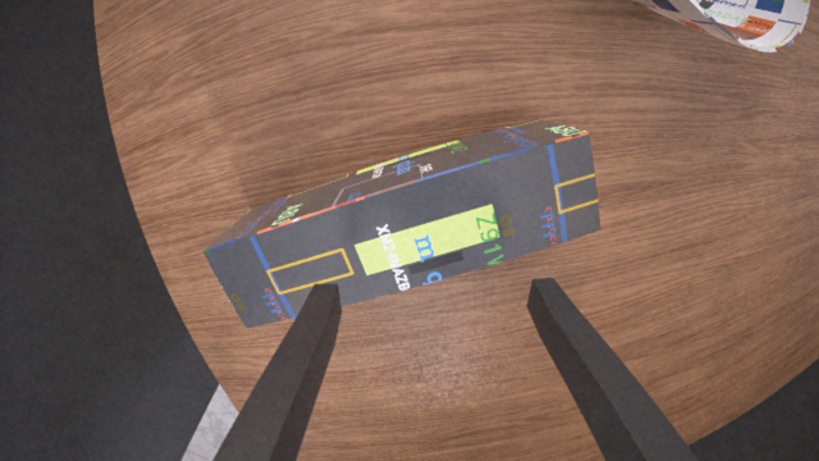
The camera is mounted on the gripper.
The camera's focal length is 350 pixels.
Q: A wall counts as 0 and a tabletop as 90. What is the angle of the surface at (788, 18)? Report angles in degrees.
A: 13°
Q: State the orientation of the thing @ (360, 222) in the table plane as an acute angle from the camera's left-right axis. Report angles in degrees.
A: 17°
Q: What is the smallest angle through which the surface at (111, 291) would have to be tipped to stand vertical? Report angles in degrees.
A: 0°
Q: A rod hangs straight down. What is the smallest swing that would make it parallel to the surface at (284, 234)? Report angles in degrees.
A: 90°
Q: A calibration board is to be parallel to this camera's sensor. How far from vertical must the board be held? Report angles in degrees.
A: 68°
